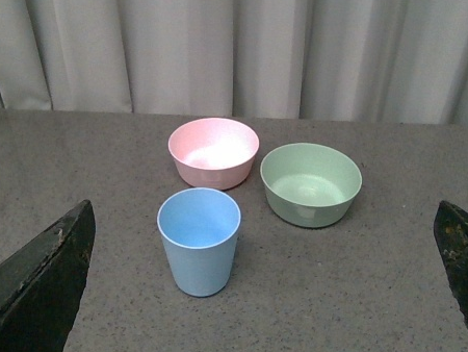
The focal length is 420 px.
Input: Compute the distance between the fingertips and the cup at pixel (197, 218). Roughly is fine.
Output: 34 centimetres.
